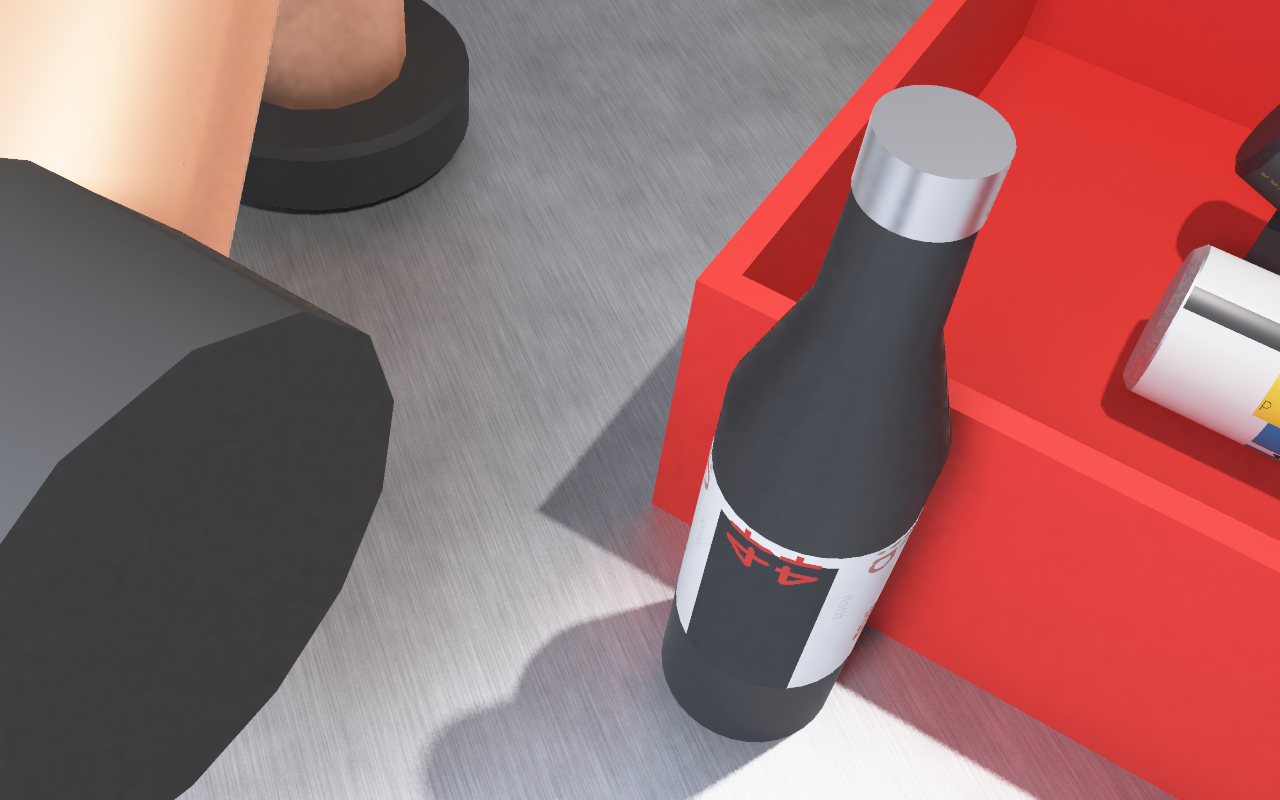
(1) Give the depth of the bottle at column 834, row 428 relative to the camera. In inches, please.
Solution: 11.6 inches
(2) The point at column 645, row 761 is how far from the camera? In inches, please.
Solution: 15.9 inches
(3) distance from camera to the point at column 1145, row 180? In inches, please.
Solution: 24.4 inches
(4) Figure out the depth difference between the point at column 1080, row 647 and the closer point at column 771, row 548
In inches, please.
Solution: 2.6 inches
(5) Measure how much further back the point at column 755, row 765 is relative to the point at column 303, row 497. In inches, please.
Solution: 7.2 inches
